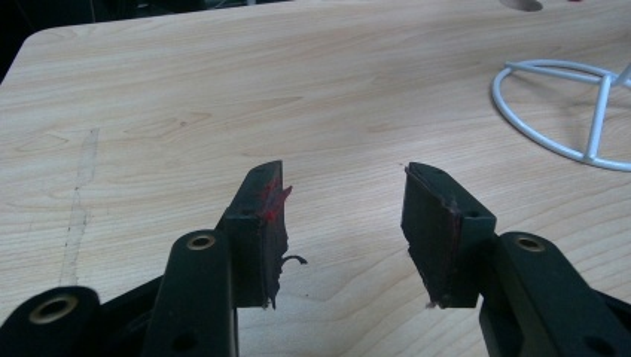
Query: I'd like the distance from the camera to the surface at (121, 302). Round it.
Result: Around 0.07 metres.
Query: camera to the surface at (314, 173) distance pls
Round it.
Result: Looks like 0.21 metres.
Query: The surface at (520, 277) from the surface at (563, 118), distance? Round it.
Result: Approximately 0.25 metres.
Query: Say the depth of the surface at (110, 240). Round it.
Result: Maybe 0.17 metres.
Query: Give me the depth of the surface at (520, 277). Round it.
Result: The depth is 0.06 metres.
